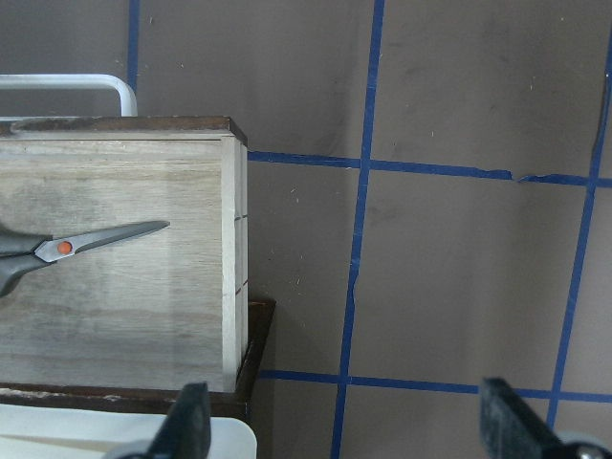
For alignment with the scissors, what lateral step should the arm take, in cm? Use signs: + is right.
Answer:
-23.5
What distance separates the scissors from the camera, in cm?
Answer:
34.5
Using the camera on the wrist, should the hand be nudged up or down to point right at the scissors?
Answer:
up
